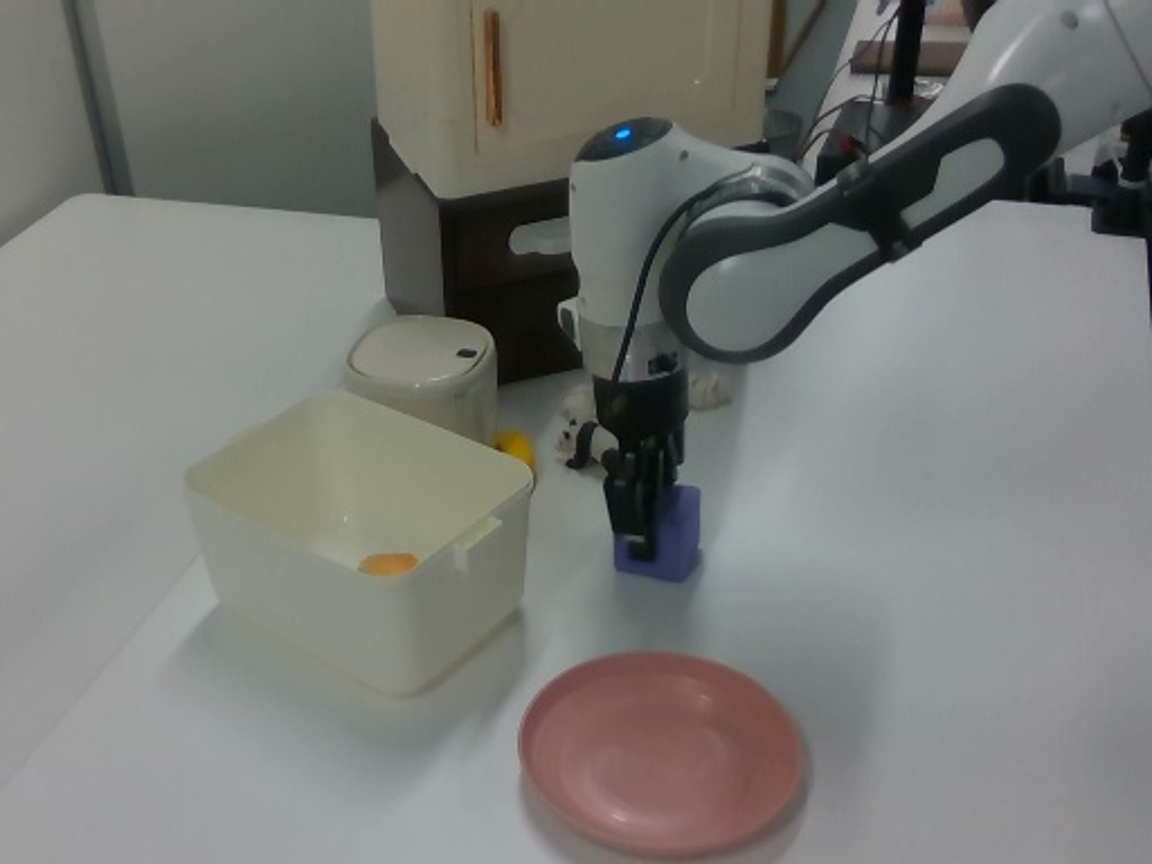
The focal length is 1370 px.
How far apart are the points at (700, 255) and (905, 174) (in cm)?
13.1
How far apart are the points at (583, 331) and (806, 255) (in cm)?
21.5
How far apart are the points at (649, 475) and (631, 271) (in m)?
0.188
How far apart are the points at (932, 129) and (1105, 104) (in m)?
0.103
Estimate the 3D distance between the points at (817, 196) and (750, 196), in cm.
6.5
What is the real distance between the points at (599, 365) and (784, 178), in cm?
19.0
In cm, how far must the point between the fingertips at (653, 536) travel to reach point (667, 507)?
3.1
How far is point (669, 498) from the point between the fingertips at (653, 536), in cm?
3.6
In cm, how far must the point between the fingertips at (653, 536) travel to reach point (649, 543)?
4.1
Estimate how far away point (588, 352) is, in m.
1.048
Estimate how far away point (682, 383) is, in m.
1.062
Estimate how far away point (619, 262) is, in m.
0.978
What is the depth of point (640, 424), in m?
1.064
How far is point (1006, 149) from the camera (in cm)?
81.7
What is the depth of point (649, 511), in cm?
111.1
